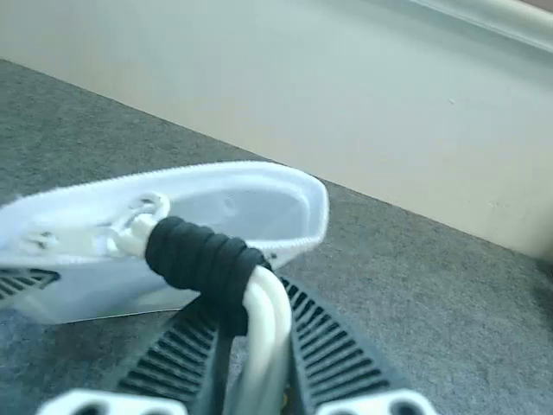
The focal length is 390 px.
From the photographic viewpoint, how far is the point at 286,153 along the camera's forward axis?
55.3 centimetres

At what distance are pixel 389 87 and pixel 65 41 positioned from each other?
431mm

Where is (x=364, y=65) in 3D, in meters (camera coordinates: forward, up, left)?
(0.469, 0.171, -0.093)

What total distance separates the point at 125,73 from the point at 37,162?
0.616ft

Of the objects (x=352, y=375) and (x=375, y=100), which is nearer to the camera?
(x=352, y=375)

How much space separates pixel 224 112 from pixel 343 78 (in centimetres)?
16.7

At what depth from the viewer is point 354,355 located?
8.8 centimetres

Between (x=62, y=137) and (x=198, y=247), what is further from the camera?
(x=62, y=137)

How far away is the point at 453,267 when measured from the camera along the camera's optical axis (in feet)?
1.55

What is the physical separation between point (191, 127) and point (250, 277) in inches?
19.39

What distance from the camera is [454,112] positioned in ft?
1.58

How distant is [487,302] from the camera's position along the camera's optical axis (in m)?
0.44

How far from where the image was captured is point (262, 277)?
0.10 metres

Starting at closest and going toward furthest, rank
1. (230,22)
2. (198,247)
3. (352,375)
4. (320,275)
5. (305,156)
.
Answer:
(352,375) → (198,247) → (320,275) → (230,22) → (305,156)

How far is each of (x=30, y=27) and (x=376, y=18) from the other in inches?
17.83

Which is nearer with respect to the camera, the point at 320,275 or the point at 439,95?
the point at 320,275

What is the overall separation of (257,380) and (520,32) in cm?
47.4

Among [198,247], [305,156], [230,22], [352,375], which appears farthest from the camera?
[305,156]

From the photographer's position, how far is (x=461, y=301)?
428mm

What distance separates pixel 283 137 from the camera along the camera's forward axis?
0.54 metres

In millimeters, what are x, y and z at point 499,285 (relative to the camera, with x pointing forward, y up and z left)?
(469, -93, -255)

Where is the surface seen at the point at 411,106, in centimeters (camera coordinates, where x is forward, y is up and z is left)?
(48.6, 12.6, -15.5)

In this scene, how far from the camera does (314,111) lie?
512 millimetres
